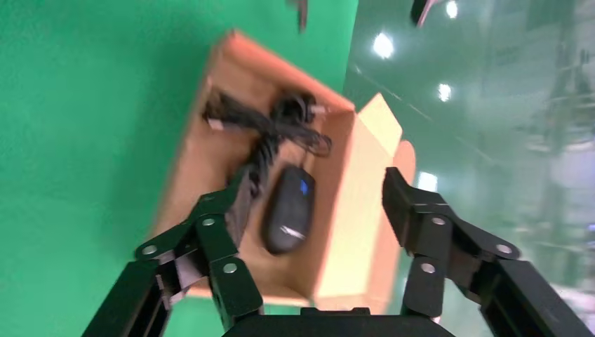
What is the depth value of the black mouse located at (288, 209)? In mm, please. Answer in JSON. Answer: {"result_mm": 364}
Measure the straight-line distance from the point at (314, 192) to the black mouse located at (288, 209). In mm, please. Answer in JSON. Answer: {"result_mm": 44}
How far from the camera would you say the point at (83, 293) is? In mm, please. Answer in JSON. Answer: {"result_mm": 260}
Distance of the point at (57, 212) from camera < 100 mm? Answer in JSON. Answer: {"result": false}
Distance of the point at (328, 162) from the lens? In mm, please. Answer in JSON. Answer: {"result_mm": 384}
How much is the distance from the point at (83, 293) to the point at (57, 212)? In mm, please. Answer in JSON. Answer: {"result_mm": 73}
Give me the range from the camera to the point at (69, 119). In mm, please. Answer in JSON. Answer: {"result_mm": 257}
